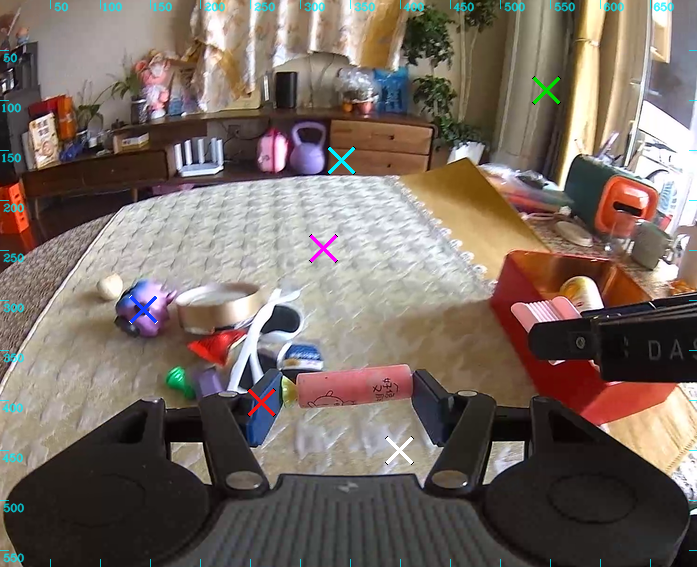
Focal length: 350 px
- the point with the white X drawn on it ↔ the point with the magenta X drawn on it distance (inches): 11
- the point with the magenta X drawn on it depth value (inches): 17
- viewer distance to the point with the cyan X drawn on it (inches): 66
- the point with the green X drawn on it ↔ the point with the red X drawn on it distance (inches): 77
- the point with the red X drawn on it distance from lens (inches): 4
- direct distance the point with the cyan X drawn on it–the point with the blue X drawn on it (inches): 61
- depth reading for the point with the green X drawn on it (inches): 55
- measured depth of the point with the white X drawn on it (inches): 9
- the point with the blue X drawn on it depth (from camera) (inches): 10
